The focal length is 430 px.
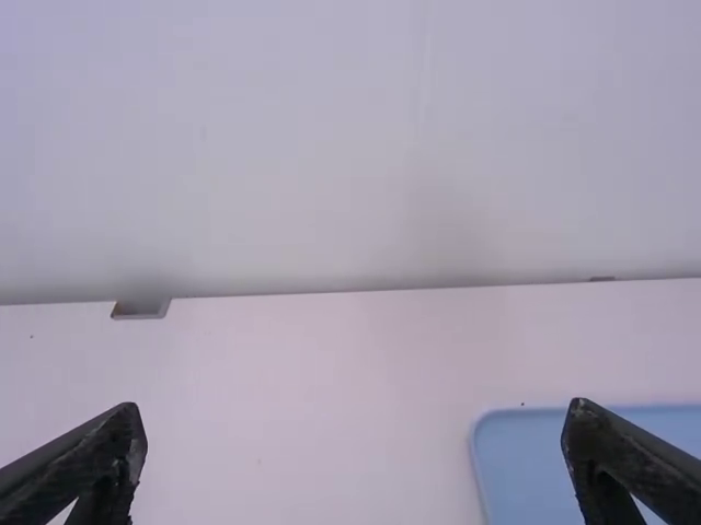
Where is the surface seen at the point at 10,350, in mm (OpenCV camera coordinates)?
(-371, 90, 461)

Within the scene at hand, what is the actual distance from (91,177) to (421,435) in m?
0.426

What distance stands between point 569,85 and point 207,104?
35.2 cm

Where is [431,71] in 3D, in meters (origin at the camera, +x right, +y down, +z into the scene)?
(0.075, -0.185, 0.404)

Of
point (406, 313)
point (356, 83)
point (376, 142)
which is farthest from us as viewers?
point (406, 313)

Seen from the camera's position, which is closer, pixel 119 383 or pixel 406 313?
pixel 119 383

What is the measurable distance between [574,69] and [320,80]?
0.797ft

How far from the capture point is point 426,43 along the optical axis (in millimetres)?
389

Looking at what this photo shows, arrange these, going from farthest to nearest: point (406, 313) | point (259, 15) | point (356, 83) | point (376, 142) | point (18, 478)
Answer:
point (406, 313)
point (376, 142)
point (356, 83)
point (259, 15)
point (18, 478)

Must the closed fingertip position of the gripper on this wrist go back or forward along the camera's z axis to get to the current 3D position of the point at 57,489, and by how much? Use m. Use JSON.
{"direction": "back", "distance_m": 0.027}

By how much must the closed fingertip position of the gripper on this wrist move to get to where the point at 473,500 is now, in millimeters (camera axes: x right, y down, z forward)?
(98, 155, 251)

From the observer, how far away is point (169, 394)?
420 mm

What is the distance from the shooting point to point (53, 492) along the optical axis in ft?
0.222

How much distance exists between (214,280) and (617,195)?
1.610 ft

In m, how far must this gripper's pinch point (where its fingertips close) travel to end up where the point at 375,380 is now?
0.347

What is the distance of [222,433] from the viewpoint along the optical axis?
0.390m

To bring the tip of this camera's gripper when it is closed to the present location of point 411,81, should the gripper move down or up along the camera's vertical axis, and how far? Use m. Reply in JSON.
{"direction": "up", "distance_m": 0.213}

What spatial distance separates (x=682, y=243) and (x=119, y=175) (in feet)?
2.195

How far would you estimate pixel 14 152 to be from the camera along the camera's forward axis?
1.424 ft

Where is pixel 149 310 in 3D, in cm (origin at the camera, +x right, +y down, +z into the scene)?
(-24.8, 5.2, 52.4)

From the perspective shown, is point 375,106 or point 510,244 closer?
point 375,106

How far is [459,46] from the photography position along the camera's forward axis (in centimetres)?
39.2

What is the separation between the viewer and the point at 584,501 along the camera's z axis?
8.6 cm

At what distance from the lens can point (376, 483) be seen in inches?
14.04

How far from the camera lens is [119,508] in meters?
0.085

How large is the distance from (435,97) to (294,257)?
241 mm
